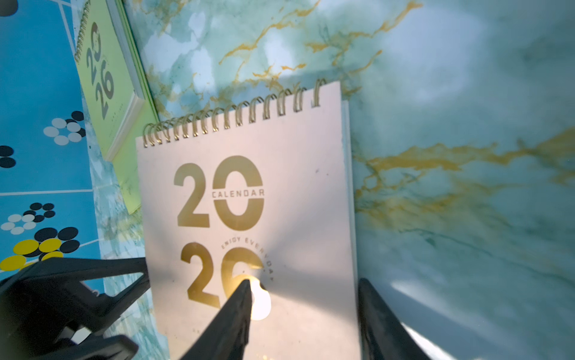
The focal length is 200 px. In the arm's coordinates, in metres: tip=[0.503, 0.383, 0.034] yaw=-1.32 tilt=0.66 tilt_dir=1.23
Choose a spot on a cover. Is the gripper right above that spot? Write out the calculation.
Cover: at (243, 193)
Where the gripper would land: (299, 290)
Offset right in the picture ≈ -0.034 m
Offset up in the picture ≈ 0.042 m
Picture right, in the arm's axes = (cos(yaw), sin(yaw)) = (cos(-1.32), sin(-1.32)) = (0.248, -0.969)
Picture up, in the arm's axes = (-sin(yaw), cos(yaw)) = (0.969, 0.248)
Move = offset right · picture right + offset up · picture up = -0.034 · (0.248, -0.969) + 0.042 · (0.969, 0.248) = (0.032, 0.043) m
New position = tip + move = (0.503, 0.383) + (0.032, 0.043) = (0.535, 0.426) m
Distance to move = √(0.032² + 0.043²) = 0.054 m
Lined up (within 0.02 m)? 0.054 ≥ 0.02, so no
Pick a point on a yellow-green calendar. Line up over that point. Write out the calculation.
Yellow-green calendar: at (105, 81)
Where the gripper would land: (299, 290)
Offset right in the picture ≈ -0.267 m
Offset up in the picture ≈ 0.134 m
Picture right, in the arm's axes = (cos(yaw), sin(yaw)) = (cos(-1.32), sin(-1.32)) = (0.248, -0.969)
Picture up, in the arm's axes = (-sin(yaw), cos(yaw)) = (0.969, 0.248)
Move = offset right · picture right + offset up · picture up = -0.267 · (0.248, -0.969) + 0.134 · (0.969, 0.248) = (0.064, 0.292) m
New position = tip + move = (0.503, 0.383) + (0.064, 0.292) = (0.567, 0.675) m
Distance to move = √(0.064² + 0.292²) = 0.299 m
Lined up before moving (within 0.02 m)? 0.299 ≥ 0.02, so no
